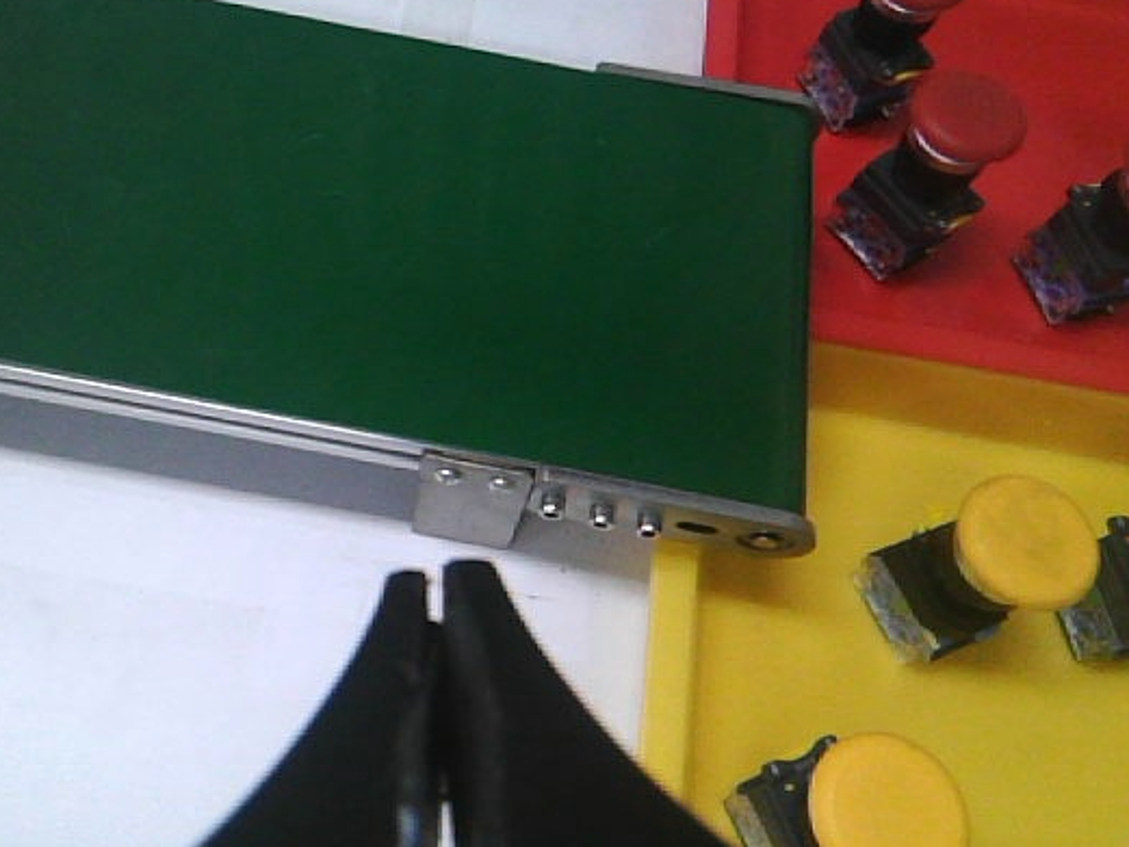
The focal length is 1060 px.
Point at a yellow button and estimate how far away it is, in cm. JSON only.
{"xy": [1028, 544], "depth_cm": 29.0}
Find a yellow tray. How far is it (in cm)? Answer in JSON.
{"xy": [772, 659], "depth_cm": 34.6}
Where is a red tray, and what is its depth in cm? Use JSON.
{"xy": [1041, 24], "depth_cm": 48.4}
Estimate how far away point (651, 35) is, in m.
0.47
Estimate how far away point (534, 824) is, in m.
0.07
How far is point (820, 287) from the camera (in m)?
0.41
